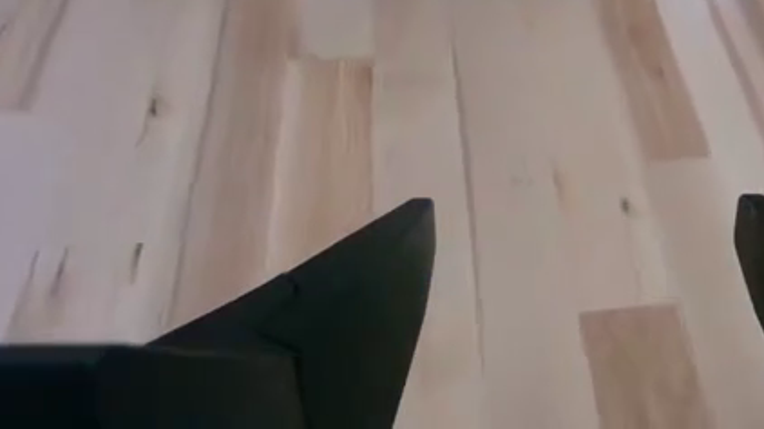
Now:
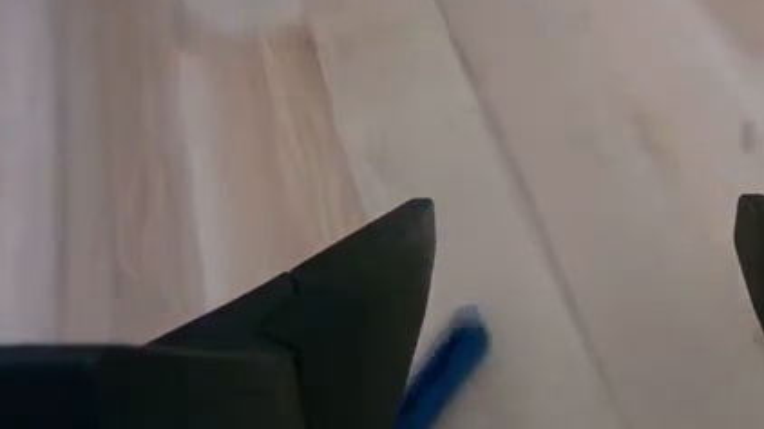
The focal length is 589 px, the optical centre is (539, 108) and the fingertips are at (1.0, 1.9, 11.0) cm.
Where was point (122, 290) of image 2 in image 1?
[224, 202]
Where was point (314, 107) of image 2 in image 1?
[360, 116]
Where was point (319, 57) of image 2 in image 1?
[373, 84]
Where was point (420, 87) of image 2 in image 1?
[429, 121]
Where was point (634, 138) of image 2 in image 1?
[551, 187]
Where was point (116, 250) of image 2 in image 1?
[226, 176]
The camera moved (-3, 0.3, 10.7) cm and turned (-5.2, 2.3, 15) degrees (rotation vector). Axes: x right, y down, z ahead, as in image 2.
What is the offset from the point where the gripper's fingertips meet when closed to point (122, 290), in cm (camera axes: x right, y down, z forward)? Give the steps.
In image 1: (224, 202)
Lens distortion: small
With the camera's turn undone = (224, 202) rotated by (5.2, -2.3, -15) degrees = (227, 231)
Shift in x = 227 − 122 = 105 px
Pixels from centre = 227 − 539 = -312 px
Depth = (focal length × move right − pixels from centre × move ahead) ÷ shift = (589 × (-3) − (-312) × 10.7) ÷ 105 = (-1767 − (-3338.4)) ÷ 105 = 1571.4 ÷ 105 = 15.0 cm
Right of the camera ≈ -10.8 cm
Down from the camera ≈ 4.7 cm
From the fingertips = (right, down, depth) − fingertips = (-10.8, 4.7, 15.0) − (1.0, 1.9, 11.0) = (-11.8, 2.8, 4.0) cm
If I closed now, would that point be between the fingertips? no
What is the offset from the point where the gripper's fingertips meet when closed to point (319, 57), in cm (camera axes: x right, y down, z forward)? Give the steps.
In image 1: (373, 84)
Lens distortion: small, but the shift is too small to rely on once the turn is undone
Estimated depth ≈ 20.4 cm
Right of the camera = (x − centre x) × depth ÷ focal length = (319 − 539) × 20.4 ÷ 589 = -7.6 cm
Down from the camera = (y − centre y) × depth ÷ focal length = (57 − 108) × 20.4 ÷ 589 = -1.8 cm
From the fingertips = (right, down, depth) − fingertips = (-7.6, -1.8, 20.4) − (1.0, 1.9, 11.0) = (-8.6, -3.7, 9.4) cm
If I closed now, would that point be between the fingertips? no
